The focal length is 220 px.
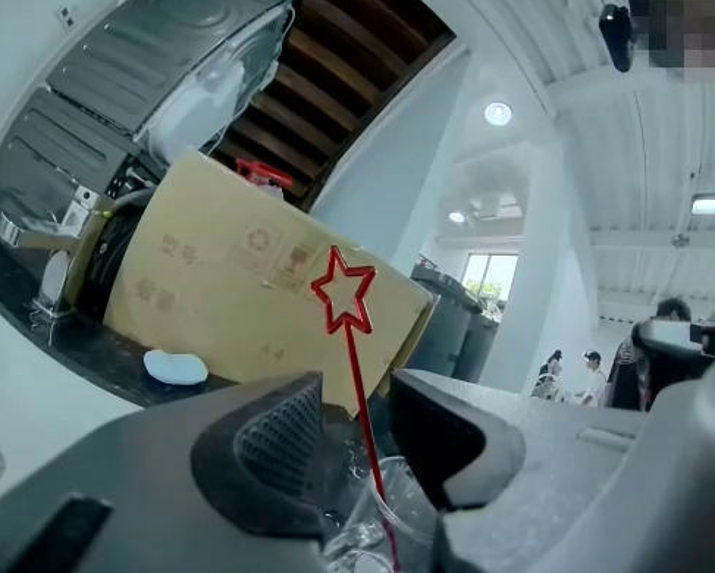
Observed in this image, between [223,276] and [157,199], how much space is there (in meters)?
0.145

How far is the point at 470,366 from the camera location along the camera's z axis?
4.315 ft

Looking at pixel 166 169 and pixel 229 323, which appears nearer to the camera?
pixel 229 323

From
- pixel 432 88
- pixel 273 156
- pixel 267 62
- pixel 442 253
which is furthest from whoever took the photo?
pixel 442 253

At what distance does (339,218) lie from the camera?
133.2 centimetres

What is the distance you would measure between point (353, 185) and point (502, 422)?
1.543 meters

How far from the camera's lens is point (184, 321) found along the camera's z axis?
27.3 centimetres

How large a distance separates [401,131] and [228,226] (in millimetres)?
1272

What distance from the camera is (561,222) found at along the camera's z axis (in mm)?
961

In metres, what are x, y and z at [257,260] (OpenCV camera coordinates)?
(-0.140, -0.034, 0.294)

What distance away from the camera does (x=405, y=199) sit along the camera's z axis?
78.0cm

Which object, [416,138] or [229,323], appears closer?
[229,323]

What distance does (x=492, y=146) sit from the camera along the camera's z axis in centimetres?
283.1

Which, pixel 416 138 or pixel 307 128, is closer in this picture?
pixel 416 138

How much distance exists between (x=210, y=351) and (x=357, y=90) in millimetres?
1740

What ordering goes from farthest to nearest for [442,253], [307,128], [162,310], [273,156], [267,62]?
[442,253] > [273,156] > [307,128] > [267,62] > [162,310]

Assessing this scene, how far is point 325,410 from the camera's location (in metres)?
0.393

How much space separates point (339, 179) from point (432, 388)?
6.639 feet

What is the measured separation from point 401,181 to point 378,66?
105.3 centimetres

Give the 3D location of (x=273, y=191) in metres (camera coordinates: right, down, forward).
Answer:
(-0.223, -0.246, 0.529)

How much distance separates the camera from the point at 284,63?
1107 millimetres

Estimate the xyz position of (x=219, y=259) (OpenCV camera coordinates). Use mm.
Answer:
(-189, -34, 275)

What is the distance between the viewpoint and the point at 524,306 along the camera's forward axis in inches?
40.59
